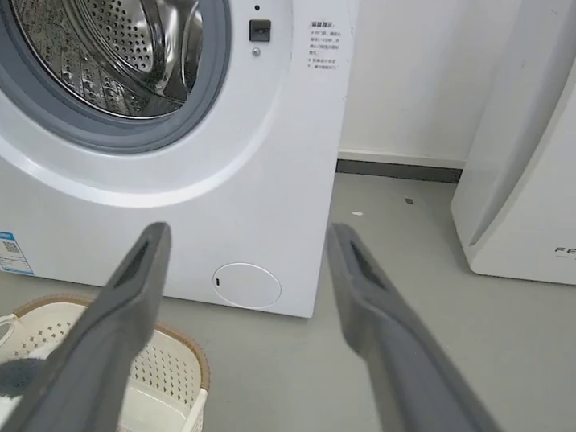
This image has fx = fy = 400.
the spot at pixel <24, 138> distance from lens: 21 inches
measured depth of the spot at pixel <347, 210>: 38 inches
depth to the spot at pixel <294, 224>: 22 inches
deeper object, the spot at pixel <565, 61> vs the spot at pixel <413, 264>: the spot at pixel <413, 264>
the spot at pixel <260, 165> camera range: 20 inches
